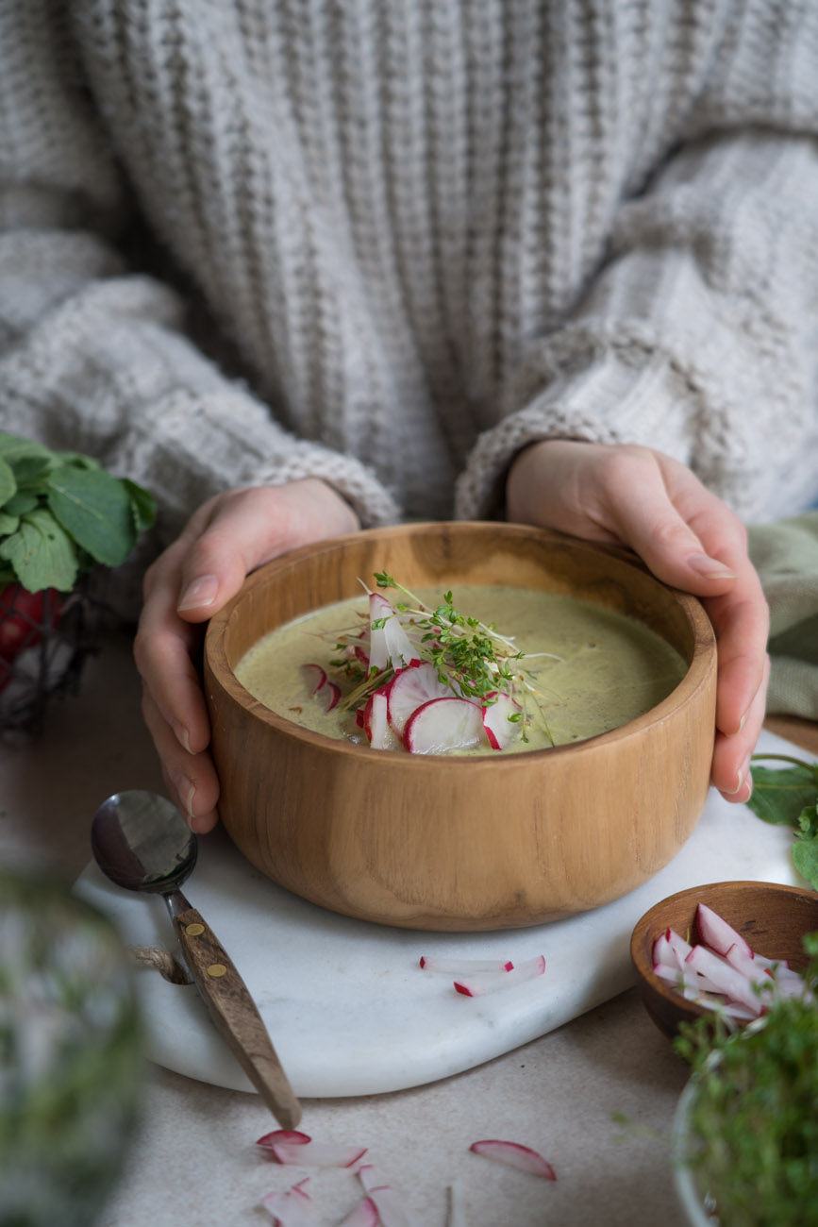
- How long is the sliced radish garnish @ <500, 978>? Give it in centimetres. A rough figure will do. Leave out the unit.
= 3
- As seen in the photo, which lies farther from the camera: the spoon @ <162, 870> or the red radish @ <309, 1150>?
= spoon
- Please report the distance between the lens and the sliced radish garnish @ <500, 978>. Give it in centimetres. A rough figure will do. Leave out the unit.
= 51
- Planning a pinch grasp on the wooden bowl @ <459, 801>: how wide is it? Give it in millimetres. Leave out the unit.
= 170
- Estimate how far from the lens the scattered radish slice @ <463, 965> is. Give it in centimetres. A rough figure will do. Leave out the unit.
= 51
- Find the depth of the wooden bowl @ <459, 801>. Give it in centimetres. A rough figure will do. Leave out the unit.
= 47
